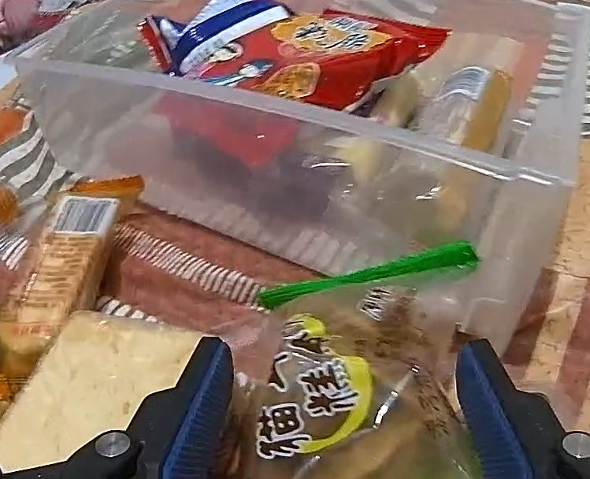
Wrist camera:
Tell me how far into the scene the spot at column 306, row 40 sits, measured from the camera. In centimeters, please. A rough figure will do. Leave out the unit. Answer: 22
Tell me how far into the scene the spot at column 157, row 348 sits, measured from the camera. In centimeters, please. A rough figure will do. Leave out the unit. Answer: 13
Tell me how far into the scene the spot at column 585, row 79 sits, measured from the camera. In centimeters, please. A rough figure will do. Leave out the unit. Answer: 14
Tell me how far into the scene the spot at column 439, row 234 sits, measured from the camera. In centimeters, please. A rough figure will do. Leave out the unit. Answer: 13
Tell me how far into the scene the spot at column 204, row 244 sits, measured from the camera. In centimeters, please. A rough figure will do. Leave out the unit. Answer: 20
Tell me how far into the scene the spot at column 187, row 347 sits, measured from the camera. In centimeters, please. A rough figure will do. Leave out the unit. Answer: 13
